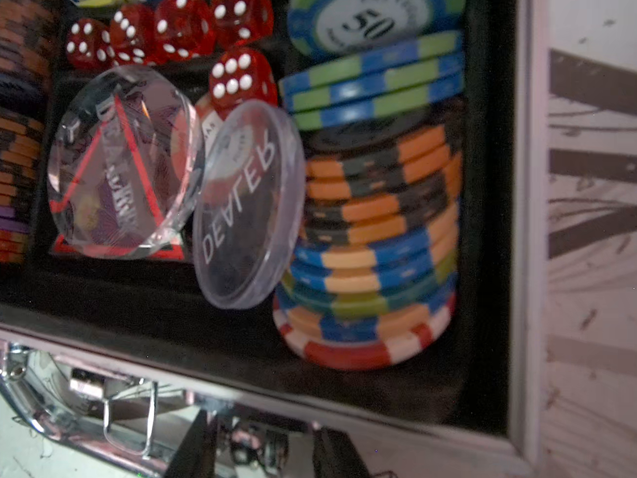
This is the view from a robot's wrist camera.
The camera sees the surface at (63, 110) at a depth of eleven centimetres.
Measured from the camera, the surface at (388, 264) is seven centimetres away.
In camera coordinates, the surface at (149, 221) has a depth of nine centimetres.
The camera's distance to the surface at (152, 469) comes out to ten centimetres.
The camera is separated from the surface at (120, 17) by ten centimetres.
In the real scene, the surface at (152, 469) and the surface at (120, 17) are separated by fourteen centimetres, point to point.
